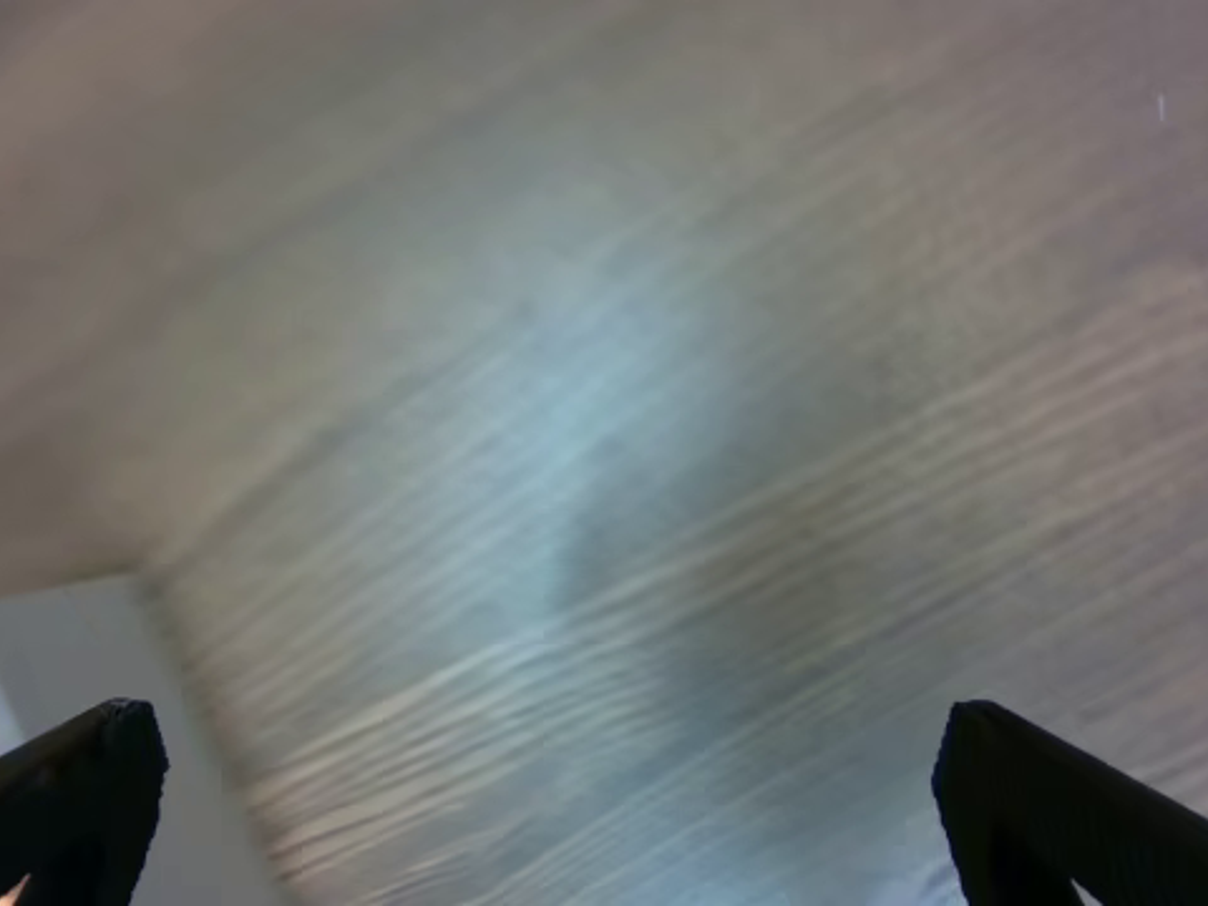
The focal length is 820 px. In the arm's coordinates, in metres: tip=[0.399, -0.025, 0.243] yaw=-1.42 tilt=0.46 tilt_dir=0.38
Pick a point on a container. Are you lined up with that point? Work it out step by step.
Container: pixel (44, 668)
Going straight down, the gripper lands at: (606, 544)
Offset right in the image ≈ -0.208 m
Offset up in the image ≈ -0.045 m
Image right, in the arm's axes = (cos(yaw), sin(yaw)) = (cos(-1.42), sin(-1.42)) = (0.150, -0.989)
Image up, in the arm's axes = (-sin(yaw), cos(yaw)) = (0.989, 0.150)
Move = offset right * image right + offset up * image up = -0.208 * (0.150, -0.989) + (-0.045) * (0.989, 0.150) = (-0.076, 0.199) m
New position = tip + move = (0.399, -0.025) + (-0.076, 0.199) = (0.323, 0.174) m
Distance to move = sqrt((-0.076)^2 + 0.199^2) = 0.213 m
Lined up (within 0.02 m)? 0.213 >= 0.02, so no
